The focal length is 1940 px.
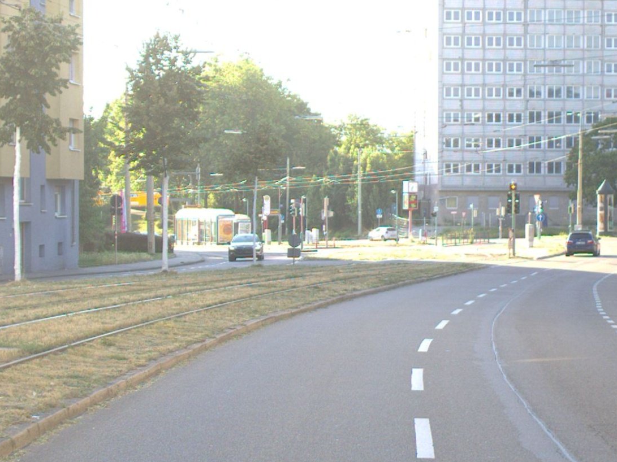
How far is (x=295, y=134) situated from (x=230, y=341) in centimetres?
5449

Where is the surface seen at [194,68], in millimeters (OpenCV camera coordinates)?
(-3860, -5481, 65590)

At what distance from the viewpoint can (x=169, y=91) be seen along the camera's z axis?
6346 cm

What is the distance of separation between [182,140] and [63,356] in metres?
44.4

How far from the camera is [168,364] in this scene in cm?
2022

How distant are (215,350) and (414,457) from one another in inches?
419

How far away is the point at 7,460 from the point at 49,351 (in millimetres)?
8418

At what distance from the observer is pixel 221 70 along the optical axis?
214ft

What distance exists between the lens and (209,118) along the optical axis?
6385cm

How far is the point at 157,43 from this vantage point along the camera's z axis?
65.7 m

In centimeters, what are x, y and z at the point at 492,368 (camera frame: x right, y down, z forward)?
(206, 153, 2169)

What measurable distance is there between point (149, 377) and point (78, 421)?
155 inches

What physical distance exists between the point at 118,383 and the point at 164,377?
2053mm

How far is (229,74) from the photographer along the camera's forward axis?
65.4 m

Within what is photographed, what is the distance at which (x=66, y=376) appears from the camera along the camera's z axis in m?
17.6

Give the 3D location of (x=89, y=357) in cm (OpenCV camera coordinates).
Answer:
(-224, 129, 1978)

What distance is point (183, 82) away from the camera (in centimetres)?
6511

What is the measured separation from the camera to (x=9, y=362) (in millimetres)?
18673
